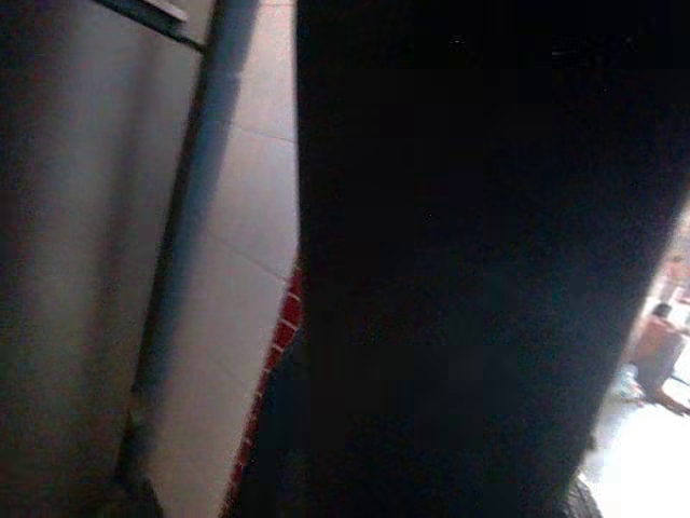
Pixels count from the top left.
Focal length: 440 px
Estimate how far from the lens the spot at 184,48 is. 718 mm.
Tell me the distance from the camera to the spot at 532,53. 57 mm.
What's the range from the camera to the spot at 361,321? 60 mm.
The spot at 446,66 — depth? 57 mm.
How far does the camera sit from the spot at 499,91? 58 mm.
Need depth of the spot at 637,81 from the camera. 56 mm.
